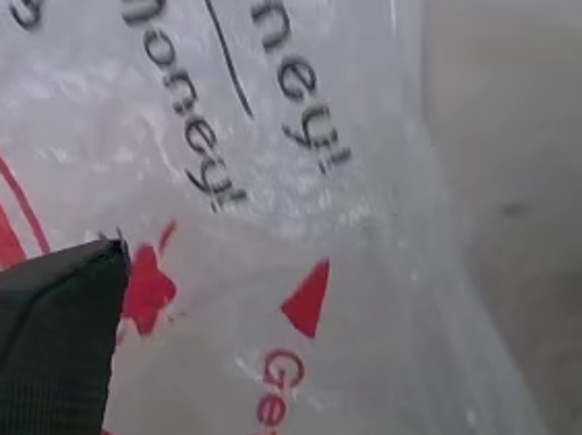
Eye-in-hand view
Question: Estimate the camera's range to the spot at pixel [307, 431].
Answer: 12.5 centimeters

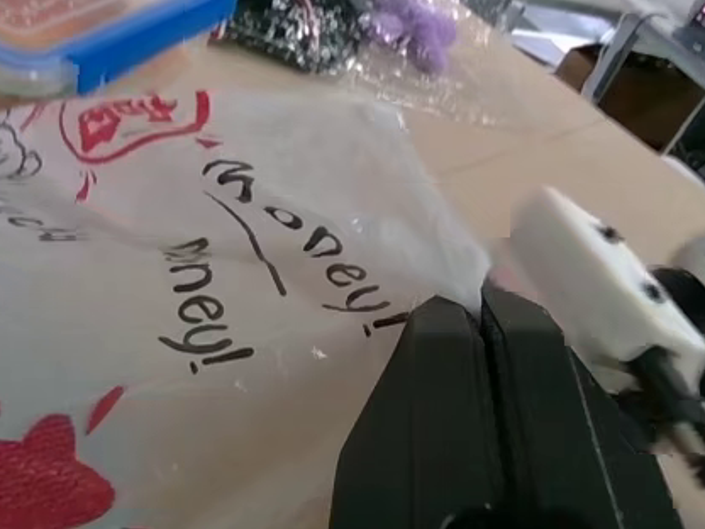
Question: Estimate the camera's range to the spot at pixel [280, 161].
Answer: 13.2 centimeters

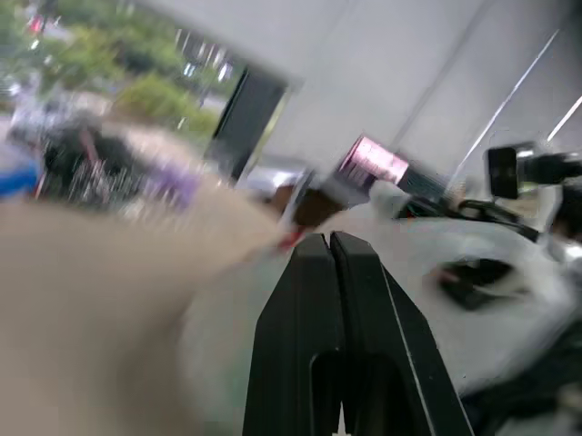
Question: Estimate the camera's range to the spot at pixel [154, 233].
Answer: 46.3 centimeters

